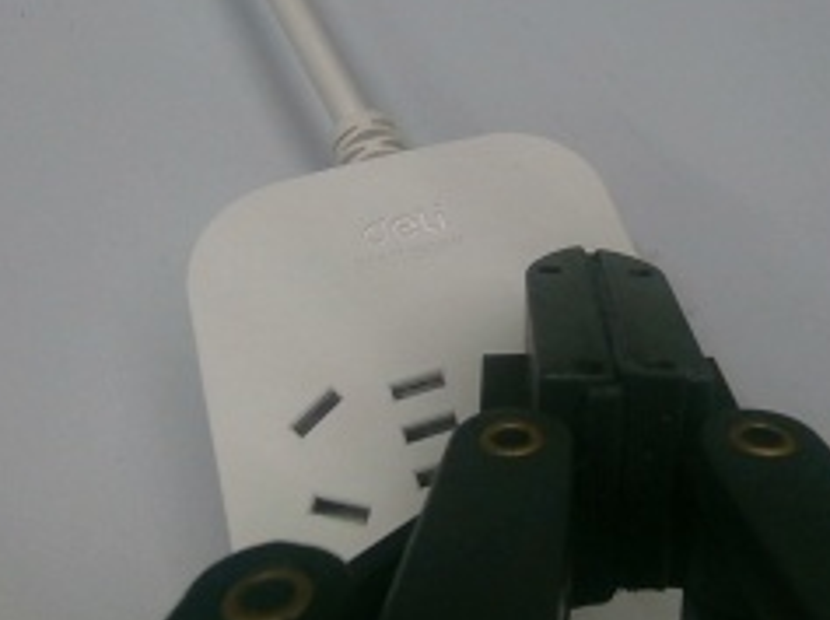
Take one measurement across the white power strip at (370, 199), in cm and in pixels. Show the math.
Real span ≈ 5.7 cm
Edges: (232, 206), (599, 188)
Apparent span = √((599 - 232)² + (206 - 188)²) = 367 px
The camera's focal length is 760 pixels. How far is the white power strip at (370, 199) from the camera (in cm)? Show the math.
Distance from the camera = focal length × real span / apparent span = 760 × 5.7 / 367 = 11.8 cm
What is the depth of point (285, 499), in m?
0.096
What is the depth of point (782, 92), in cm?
17.9
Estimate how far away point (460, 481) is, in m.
0.067
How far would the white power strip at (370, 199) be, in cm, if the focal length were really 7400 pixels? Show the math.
Distance from the camera = focal length × real span / apparent span = 7400 × 5.7 / 367 = 114.9 cm
